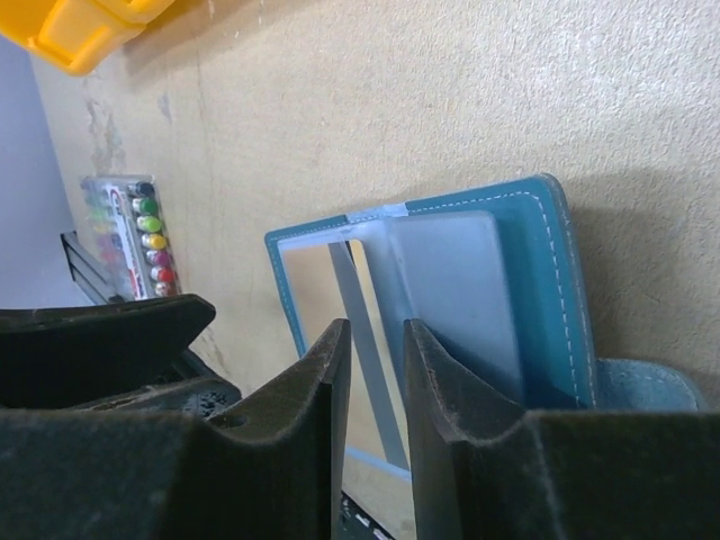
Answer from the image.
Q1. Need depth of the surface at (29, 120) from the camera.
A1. I'd say 554 millimeters.

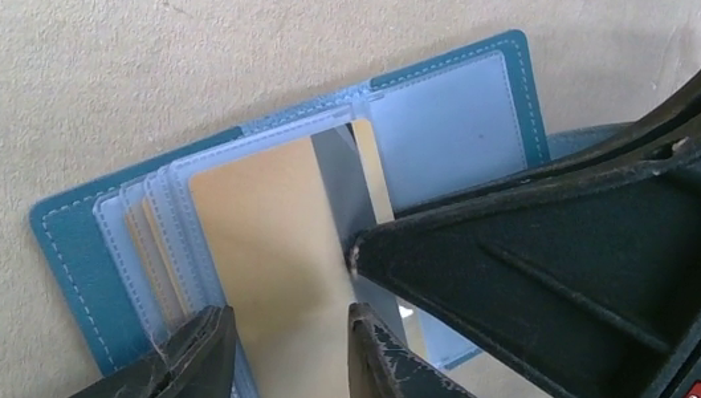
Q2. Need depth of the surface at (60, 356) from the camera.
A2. I'd say 139 millimeters.

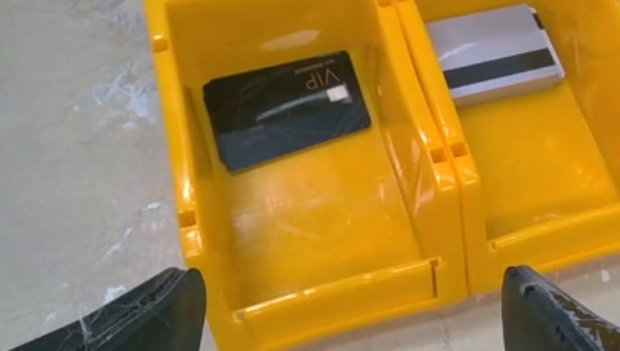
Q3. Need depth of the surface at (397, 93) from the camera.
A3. I'd say 312 millimeters.

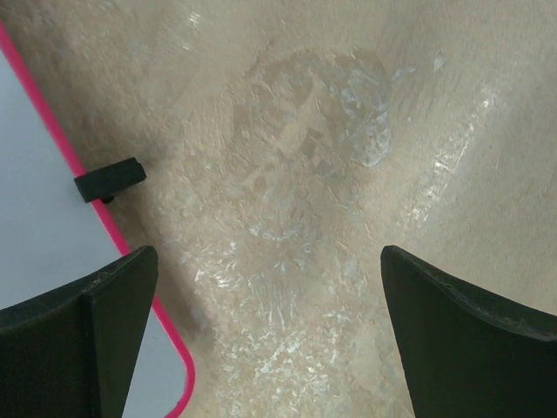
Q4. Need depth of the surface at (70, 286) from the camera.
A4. I'd say 100 millimeters.

